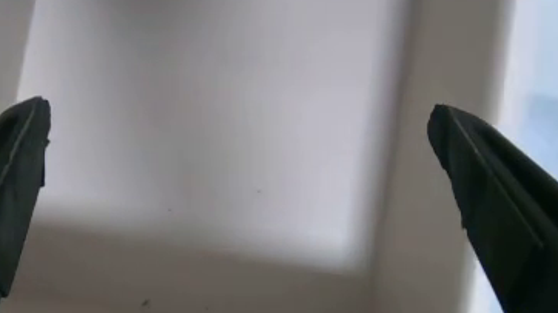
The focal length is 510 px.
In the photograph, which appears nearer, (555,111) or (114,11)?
(114,11)

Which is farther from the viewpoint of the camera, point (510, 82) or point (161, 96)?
point (161, 96)

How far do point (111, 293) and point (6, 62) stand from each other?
213 millimetres

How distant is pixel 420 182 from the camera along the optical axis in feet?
1.306

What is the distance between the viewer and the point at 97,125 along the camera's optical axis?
1.396 ft

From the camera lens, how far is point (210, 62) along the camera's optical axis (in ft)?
1.442

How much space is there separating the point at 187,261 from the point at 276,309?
0.296 feet

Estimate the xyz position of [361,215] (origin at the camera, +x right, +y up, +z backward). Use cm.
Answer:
(7.1, -5.1, -46.9)

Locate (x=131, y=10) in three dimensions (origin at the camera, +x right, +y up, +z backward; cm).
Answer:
(-12.9, 12.8, -42.3)

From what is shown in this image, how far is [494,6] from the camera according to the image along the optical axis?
339 millimetres

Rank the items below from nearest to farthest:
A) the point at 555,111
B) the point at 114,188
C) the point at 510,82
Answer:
the point at 510,82, the point at 114,188, the point at 555,111

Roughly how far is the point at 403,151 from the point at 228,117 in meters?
0.148

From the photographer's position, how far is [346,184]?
46.7 centimetres

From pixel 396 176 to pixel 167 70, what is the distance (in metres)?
0.214

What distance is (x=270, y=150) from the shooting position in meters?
0.453

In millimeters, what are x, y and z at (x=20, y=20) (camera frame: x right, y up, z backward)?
(-209, 110, -379)

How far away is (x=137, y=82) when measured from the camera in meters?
0.429

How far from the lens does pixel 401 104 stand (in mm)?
445

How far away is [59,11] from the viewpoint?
0.408 metres

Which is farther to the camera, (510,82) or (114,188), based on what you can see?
(114,188)

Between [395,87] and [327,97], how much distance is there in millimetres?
58

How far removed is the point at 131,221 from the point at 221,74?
15.1cm

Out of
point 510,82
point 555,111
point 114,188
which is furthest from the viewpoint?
point 555,111
